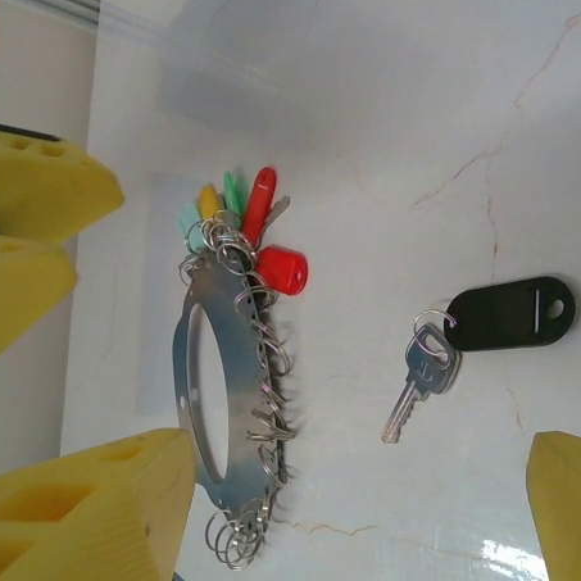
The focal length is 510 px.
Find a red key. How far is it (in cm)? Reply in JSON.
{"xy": [281, 266], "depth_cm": 26.9}
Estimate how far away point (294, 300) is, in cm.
26.4
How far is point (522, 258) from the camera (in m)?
0.17
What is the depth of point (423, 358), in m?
0.19
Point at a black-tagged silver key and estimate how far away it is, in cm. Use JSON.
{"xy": [431, 359], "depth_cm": 18.8}
